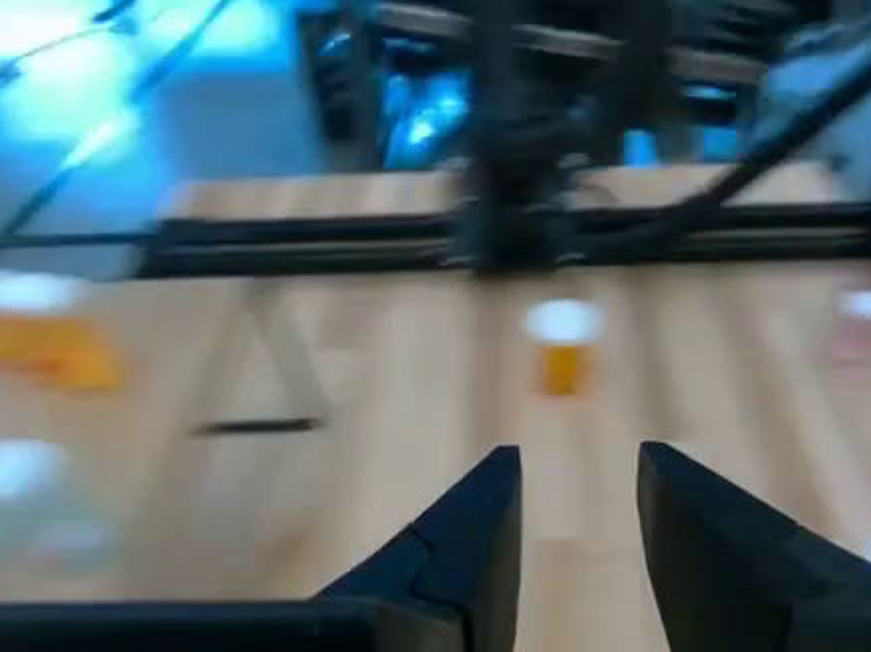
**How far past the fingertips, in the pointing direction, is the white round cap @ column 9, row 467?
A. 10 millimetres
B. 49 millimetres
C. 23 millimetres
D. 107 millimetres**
D

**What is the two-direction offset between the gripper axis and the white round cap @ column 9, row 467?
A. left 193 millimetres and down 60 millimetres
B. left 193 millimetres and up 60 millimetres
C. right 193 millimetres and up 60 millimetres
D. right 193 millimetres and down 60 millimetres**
A

